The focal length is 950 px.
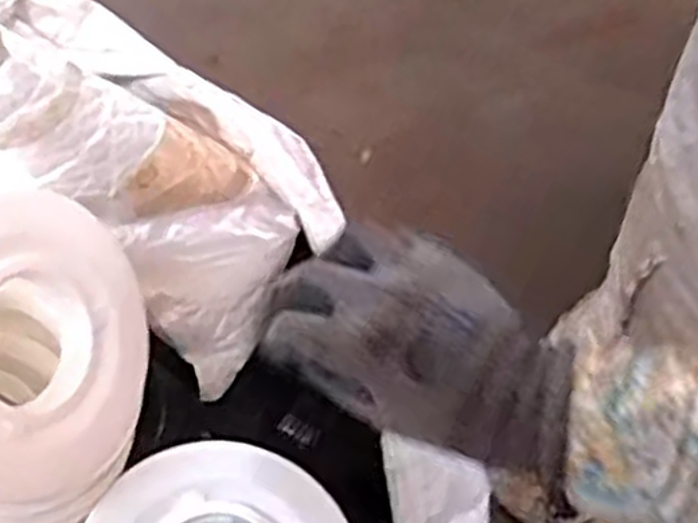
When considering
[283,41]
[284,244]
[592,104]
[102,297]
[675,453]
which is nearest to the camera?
[675,453]

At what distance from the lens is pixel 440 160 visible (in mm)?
1575

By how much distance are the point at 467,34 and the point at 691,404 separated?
133.6cm

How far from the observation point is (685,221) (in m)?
0.706

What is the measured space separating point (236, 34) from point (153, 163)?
1.210m

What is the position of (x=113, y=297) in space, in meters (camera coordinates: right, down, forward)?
(-0.110, 0.017, 0.441)

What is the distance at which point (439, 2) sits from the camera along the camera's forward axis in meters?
1.674

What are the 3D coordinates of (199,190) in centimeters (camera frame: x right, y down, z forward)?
(-7.9, -3.8, 50.1)

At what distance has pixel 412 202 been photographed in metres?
1.557

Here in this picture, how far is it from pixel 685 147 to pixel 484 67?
0.850m

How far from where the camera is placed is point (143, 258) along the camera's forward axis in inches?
19.94

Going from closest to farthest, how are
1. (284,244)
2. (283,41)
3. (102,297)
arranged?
(102,297)
(284,244)
(283,41)

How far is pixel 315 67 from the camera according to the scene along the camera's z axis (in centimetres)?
159.3

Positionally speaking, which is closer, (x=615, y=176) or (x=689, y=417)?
(x=689, y=417)

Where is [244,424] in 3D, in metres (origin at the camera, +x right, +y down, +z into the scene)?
(-0.058, 0.090, 0.523)

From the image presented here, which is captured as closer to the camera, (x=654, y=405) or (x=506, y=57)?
(x=654, y=405)

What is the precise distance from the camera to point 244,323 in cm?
52.1

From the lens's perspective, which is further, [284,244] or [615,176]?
[615,176]

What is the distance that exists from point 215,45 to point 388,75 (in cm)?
30.0

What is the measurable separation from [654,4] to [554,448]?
4.163ft

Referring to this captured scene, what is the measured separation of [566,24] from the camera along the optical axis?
62.83 inches

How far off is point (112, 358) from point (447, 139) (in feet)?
3.891

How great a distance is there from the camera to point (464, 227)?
5.234 ft
